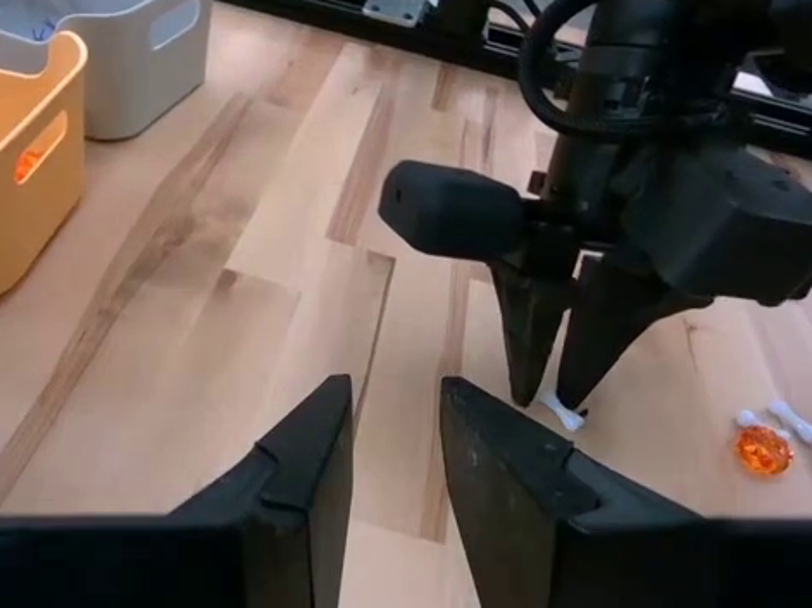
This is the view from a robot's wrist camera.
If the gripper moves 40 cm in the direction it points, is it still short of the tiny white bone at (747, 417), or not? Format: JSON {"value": false}
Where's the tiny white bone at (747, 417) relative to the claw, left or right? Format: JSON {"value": "right"}
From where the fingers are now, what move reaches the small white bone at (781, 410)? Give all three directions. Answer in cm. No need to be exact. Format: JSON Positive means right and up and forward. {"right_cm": 22, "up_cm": -10, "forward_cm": 16}
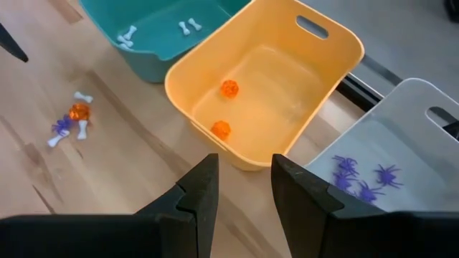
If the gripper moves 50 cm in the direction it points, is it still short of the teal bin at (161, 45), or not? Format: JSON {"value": false}
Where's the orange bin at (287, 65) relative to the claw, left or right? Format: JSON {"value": "right"}
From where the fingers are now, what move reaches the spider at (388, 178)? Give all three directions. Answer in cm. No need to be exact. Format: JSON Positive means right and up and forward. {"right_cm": 18, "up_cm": -10, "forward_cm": 14}
